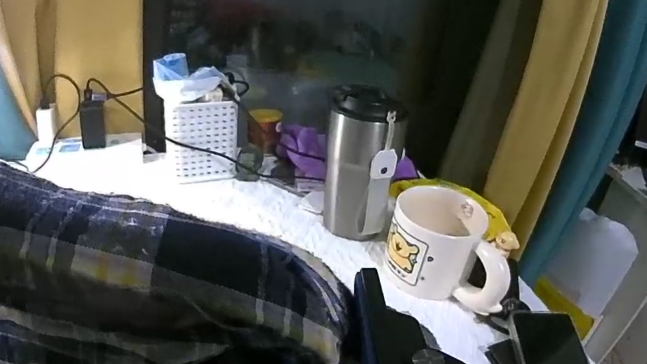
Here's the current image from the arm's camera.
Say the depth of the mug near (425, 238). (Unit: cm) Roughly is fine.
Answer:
around 38 cm
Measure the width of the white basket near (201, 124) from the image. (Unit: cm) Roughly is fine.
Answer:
around 10 cm
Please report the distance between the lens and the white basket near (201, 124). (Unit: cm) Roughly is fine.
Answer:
around 52 cm
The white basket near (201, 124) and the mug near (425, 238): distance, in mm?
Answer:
around 320 mm
